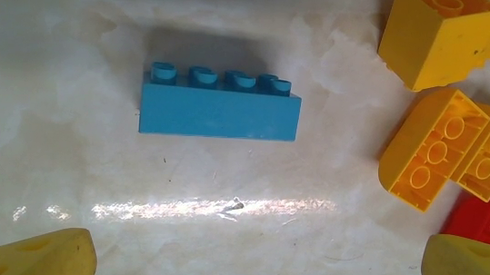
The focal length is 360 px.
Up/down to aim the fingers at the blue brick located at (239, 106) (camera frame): Up.
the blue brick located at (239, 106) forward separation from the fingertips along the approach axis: 2 inches.
